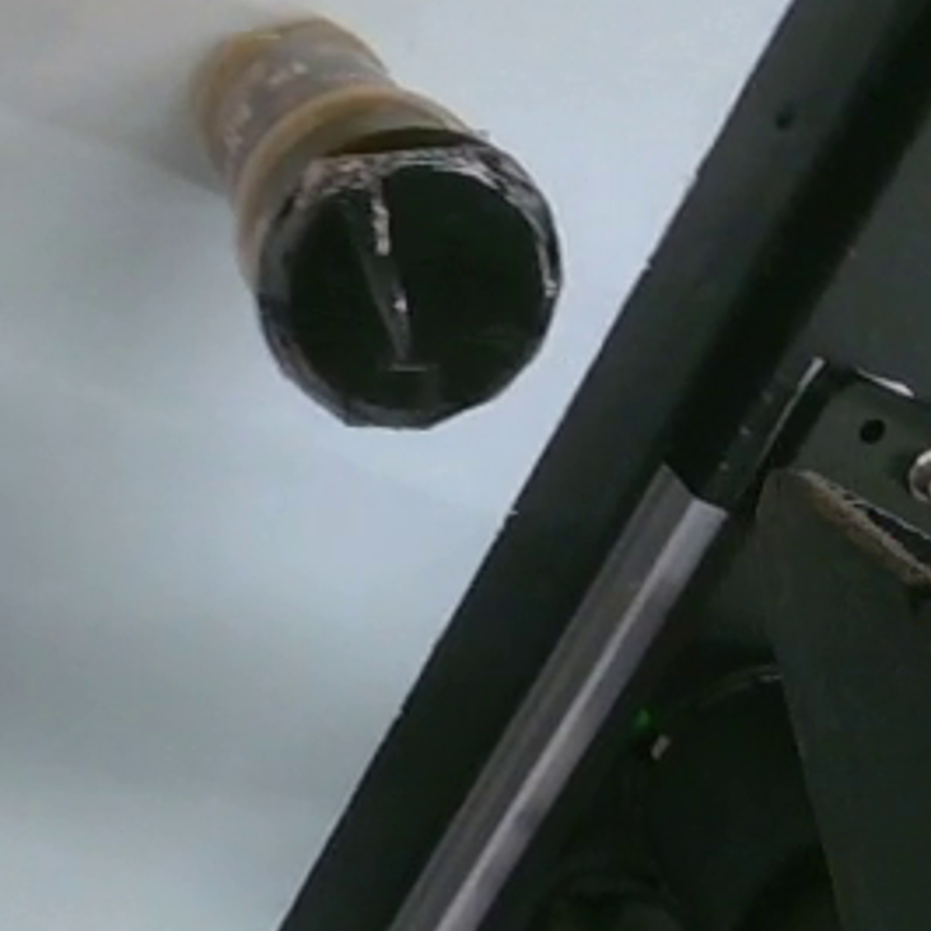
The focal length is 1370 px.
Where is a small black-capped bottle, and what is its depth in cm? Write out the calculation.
Position in the image: (400, 243)
Edges: (241, 263), (523, 168)
Size in pixels = sqrt((523 - 241)^2 + (263 - 168)^2) = 298 px
True size ≈ 3.9 cm
Distance = focal length * true size / size in pixels = 1370 * 3.9 / 298 = 17.9 cm
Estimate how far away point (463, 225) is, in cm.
17.8
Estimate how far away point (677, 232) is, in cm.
31.4
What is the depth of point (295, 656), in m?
0.322
